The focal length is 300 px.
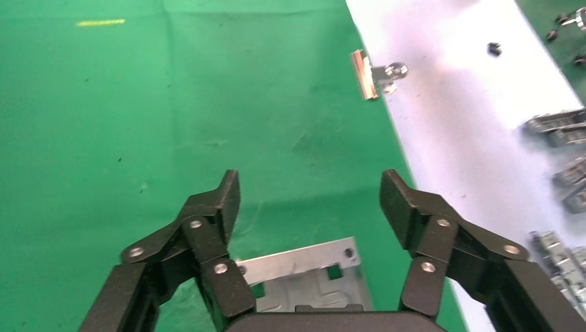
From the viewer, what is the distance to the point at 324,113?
1.023 ft

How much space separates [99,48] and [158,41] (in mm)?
56

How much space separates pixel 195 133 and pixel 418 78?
0.872 feet

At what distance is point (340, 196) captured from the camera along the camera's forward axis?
28.2cm

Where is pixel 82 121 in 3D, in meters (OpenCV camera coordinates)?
(-0.193, -0.044, 0.272)

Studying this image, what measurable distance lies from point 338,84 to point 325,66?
2.8 centimetres

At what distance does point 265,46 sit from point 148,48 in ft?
0.398

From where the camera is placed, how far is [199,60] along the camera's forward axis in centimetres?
31.3

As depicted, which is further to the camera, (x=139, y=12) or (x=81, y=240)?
(x=139, y=12)

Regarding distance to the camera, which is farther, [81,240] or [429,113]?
[429,113]

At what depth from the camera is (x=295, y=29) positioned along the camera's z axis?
348 millimetres

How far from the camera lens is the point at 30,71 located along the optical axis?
281mm

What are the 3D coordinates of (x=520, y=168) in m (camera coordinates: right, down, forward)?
(0.255, -0.001, 0.337)

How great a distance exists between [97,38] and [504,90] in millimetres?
474

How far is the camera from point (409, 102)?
1.137 feet

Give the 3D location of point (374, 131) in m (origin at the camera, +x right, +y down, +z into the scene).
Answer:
(0.083, -0.039, 0.313)

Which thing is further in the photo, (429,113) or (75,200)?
(429,113)

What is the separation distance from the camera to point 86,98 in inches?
11.02

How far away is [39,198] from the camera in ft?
0.797

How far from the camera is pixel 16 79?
10.89 inches

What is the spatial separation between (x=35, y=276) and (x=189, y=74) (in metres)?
0.213
